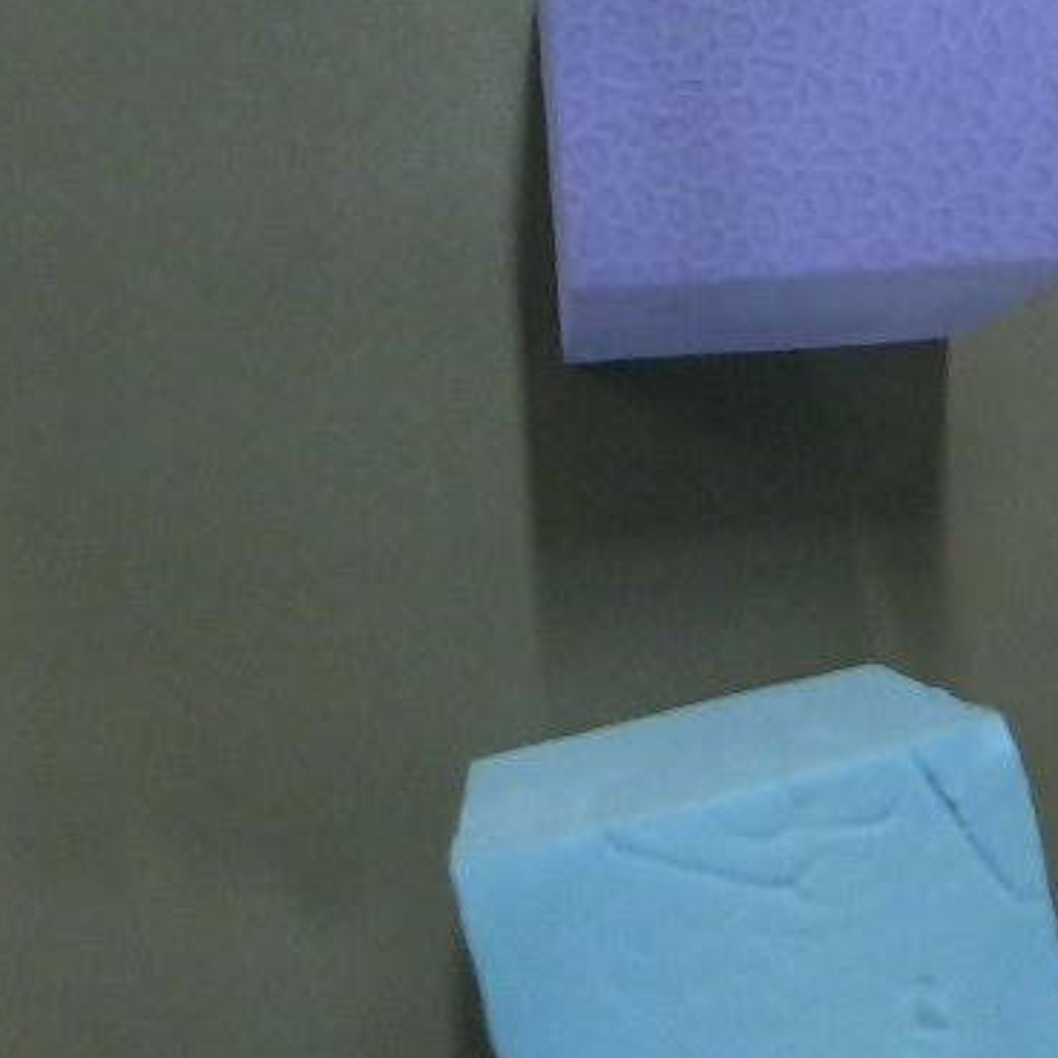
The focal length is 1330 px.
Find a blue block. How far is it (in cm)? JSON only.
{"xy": [757, 892], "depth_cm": 13.8}
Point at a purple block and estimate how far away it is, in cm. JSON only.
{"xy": [806, 50], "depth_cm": 14.6}
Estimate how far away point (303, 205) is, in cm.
19.8
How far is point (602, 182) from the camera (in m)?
0.143
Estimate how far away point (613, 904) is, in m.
0.137
